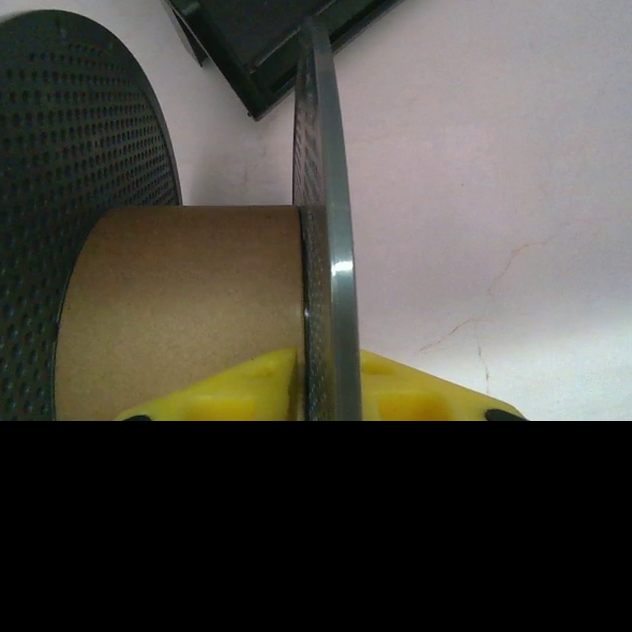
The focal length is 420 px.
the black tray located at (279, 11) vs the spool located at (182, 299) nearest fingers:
spool
